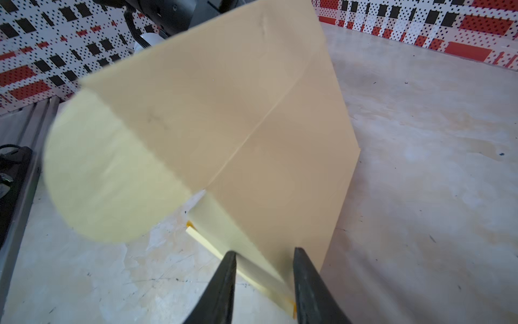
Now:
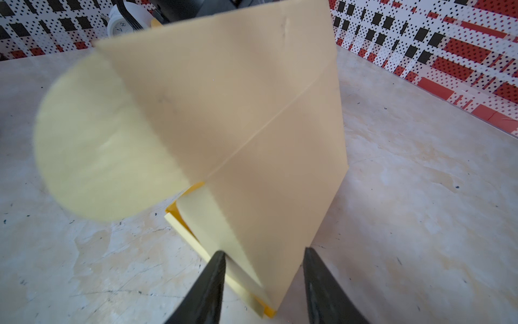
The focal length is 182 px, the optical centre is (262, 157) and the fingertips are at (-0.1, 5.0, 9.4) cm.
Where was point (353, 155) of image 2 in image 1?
[372, 136]
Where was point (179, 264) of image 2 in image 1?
[208, 254]
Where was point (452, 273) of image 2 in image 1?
[500, 248]
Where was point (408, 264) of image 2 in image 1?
[444, 241]
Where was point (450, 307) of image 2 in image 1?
[499, 284]
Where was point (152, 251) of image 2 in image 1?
[185, 244]
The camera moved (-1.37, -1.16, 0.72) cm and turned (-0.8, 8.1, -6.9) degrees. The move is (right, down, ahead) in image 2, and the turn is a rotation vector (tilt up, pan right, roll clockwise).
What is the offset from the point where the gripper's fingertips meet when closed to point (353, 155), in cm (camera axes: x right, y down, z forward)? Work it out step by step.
Same point in image 1: (372, 136)
Lens distortion: small
With the camera's turn undone = (372, 136) rotated by (0.8, -8.1, 6.9) degrees = (341, 146)
Disparity in x = 341 - 353 = -12 px
Pixels from centre = 341 - 262 = 79 px
Depth = (focal length * move right - pixels from centre * move ahead) / disparity = (182 * (-1.37) - 79 * 0.72) / (-12) = (-249.34 - 56.88) / (-12) = -306.22 / (-12) = 25.5 cm
Right of the camera = (x - centre x) * depth / focal length = (353 - 262) * 25.5 / 182 = 12.8 cm
Down from the camera = (y - centre y) * depth / focal length = (155 - 157) * 25.5 / 182 = -0.3 cm
From the fingertips = (right, down, depth) - fingertips = (12.8, -0.3, 25.5) - (-0.1, 5.0, 9.4) = (12.9, -5.3, 16.1) cm
Would the fingertips close on that exact spot? no
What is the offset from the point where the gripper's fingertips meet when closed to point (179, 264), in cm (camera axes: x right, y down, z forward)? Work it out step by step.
Same point in image 1: (208, 254)
Lens distortion: small
With the camera's turn undone = (208, 254) rotated by (0.8, -8.1, 6.9) degrees = (167, 247)
Disparity in y = 247 - 264 = -17 px
Pixels from centre = 247 - 157 = 90 px
Depth = (focal length * move down - pixels from centre * move ahead) / disparity = (182 * (-1.16) - 90 * 0.72) / (-17) = (-211.12 - 64.8) / (-17) = -275.92 / (-17) = 16.2 cm
Right of the camera ~ -7.4 cm
Down from the camera ~ 8.9 cm
From the fingertips = (right, down, depth) - fingertips = (-7.4, 8.9, 16.2) - (-0.1, 5.0, 9.4) = (-7.3, 3.9, 6.8) cm
Would the fingertips close on that exact spot? no
